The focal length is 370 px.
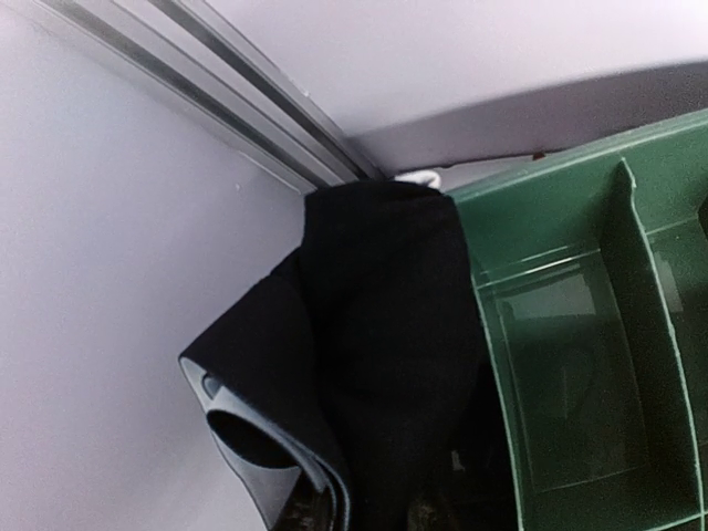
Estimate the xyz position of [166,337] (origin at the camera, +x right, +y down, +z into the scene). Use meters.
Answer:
(-0.075, 0.023, 0.127)

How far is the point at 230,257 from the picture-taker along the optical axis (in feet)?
0.530

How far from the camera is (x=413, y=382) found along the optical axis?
83 mm

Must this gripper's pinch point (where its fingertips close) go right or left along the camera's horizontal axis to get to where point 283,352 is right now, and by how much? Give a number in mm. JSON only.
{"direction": "left", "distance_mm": 19}

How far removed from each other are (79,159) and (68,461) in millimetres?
99

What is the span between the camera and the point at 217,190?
154 millimetres

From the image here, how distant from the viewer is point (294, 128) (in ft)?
0.561

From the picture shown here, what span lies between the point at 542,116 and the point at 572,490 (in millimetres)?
181

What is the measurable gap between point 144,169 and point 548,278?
0.182 m

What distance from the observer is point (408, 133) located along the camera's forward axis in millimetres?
193

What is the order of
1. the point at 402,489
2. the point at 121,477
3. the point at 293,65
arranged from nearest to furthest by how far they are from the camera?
the point at 402,489 < the point at 121,477 < the point at 293,65

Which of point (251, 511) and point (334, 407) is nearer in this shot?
point (334, 407)

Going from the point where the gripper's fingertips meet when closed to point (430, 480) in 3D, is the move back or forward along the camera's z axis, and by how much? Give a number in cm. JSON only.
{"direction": "back", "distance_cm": 1.8}

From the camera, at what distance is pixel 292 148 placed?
18.0 centimetres

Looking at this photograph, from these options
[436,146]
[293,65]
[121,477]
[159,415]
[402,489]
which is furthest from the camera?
[436,146]

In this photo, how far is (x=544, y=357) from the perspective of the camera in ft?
0.518

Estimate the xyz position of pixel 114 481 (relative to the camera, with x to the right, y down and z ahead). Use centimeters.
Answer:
(-8.7, 7.1, 9.6)

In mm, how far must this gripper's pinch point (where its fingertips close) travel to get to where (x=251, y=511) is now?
104

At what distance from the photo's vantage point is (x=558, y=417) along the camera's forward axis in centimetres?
14.8

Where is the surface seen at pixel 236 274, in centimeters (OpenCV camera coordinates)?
(-5.8, -0.1, 16.4)

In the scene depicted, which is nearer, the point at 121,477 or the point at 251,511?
the point at 121,477

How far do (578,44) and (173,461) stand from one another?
0.227 metres

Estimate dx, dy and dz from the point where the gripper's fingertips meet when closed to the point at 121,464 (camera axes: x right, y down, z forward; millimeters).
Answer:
(-86, 13, 7)

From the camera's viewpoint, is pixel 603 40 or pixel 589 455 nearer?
pixel 603 40

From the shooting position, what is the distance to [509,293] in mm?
173

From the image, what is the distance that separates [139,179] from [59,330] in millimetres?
62

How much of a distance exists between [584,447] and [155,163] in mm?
219
